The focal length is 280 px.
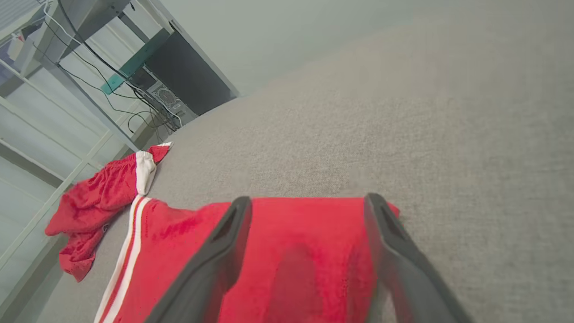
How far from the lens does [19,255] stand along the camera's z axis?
1.592 meters

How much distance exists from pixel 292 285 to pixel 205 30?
0.781 m

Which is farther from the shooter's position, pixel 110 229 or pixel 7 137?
pixel 7 137

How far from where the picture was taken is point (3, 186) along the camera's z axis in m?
1.616

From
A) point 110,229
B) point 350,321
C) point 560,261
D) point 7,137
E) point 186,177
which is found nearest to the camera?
point 560,261

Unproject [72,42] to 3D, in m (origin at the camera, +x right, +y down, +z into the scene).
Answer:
(-0.817, -0.454, 1.120)

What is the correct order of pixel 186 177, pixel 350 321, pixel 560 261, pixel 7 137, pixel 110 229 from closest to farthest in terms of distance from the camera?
1. pixel 560 261
2. pixel 350 321
3. pixel 186 177
4. pixel 110 229
5. pixel 7 137

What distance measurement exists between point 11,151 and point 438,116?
2.271 meters

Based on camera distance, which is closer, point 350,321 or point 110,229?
point 350,321

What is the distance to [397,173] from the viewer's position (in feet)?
0.494

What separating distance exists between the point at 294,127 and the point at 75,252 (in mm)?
352

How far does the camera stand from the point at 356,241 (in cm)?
13.4

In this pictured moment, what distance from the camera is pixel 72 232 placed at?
0.389m

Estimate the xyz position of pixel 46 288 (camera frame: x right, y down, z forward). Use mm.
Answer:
(-1237, 655, 1430)

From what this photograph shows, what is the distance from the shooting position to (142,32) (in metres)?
1.604

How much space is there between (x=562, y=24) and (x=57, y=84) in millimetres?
2430

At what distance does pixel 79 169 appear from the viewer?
1.899 meters

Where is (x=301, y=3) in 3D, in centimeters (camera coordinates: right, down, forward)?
(3.2, -34.2, 62.4)

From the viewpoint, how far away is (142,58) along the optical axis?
1.285 meters

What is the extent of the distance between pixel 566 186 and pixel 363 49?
23.3cm

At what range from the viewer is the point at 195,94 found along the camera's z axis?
4.804 feet

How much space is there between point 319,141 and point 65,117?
7.440 ft

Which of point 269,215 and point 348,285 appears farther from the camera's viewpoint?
point 269,215
